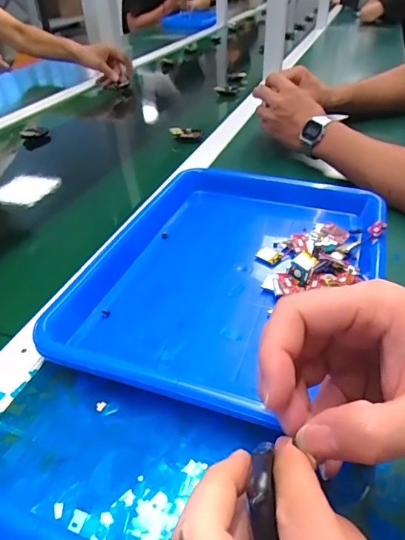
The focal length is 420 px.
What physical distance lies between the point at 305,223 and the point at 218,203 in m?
0.110

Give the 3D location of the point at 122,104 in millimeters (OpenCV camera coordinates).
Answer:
(-202, -419, 1060)

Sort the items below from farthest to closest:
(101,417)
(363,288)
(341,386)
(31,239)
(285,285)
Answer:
(31,239) > (285,285) > (101,417) > (341,386) > (363,288)

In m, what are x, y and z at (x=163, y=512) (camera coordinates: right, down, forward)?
(-0.022, 0.137, 0.236)

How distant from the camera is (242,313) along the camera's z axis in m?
0.362

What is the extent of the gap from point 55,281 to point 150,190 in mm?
422

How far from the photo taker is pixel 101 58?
996 millimetres

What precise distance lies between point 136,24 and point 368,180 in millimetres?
1932

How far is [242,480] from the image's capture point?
157 mm

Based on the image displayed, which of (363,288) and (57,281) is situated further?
(57,281)

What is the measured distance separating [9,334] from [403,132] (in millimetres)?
1181

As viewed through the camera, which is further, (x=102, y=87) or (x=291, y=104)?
(x=102, y=87)

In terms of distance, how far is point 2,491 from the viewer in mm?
247

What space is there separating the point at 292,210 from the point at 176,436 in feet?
1.053

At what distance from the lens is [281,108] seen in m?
0.597

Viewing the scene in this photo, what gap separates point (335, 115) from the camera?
29.34 inches

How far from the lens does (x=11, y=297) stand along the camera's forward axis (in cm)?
129.6

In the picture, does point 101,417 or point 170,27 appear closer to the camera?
point 101,417

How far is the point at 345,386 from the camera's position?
0.220 m

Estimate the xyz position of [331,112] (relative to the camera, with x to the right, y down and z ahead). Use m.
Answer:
(0.228, -0.278, 0.739)

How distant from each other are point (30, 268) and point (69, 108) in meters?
0.501

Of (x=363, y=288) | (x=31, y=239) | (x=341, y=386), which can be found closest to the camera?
(x=363, y=288)

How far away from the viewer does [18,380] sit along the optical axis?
31.7 cm
